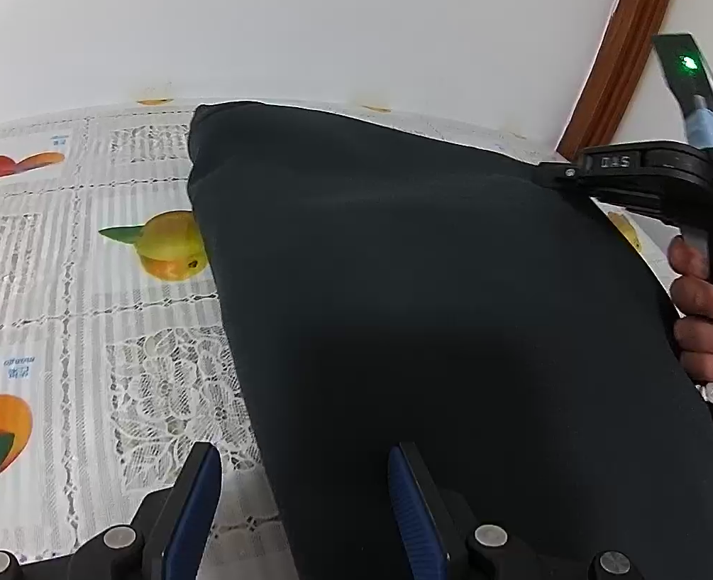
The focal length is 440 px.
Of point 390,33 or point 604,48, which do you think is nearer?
point 390,33

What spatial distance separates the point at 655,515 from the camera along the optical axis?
127 millimetres

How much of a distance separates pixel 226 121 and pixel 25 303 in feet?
0.52

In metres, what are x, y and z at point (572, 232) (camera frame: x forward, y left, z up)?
(0.224, -0.121, 0.035)

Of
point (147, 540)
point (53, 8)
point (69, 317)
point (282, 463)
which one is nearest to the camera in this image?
point (147, 540)

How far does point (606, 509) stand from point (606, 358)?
68mm

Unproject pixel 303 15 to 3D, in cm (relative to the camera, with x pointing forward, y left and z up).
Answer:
(37.8, 4.5, 27.8)

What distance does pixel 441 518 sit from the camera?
0.08 metres

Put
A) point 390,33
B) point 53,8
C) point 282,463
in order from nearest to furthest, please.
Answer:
point 282,463 → point 53,8 → point 390,33

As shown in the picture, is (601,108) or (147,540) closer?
(147,540)

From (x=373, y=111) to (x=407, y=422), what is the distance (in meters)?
0.41

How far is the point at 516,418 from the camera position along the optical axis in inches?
5.55

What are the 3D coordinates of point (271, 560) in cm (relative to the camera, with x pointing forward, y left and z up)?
(13.7, 3.0, -9.9)

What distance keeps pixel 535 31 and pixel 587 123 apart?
0.606 feet

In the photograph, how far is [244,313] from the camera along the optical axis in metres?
0.15

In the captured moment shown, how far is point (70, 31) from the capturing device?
0.937 ft

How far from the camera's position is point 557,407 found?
14.7 cm

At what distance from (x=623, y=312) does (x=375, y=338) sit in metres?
0.14

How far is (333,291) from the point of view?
6.30 inches

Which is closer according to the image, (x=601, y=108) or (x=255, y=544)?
(x=255, y=544)

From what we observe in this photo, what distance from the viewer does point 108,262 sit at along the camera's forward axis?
0.22m

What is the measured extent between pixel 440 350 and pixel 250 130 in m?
0.17

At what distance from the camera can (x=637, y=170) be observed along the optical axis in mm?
204
